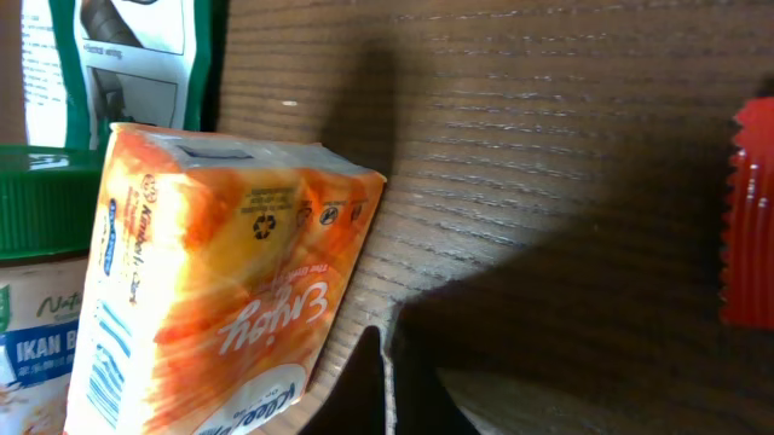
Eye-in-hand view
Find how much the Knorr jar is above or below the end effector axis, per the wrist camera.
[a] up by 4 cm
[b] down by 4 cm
[a]
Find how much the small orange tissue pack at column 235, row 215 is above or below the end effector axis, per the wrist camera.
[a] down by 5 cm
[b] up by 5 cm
[b]
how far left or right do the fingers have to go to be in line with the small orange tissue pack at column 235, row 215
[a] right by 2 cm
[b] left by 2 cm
[b]
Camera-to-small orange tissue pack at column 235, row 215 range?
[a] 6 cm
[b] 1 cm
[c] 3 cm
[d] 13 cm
[a]
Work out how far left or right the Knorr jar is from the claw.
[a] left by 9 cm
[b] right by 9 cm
[a]
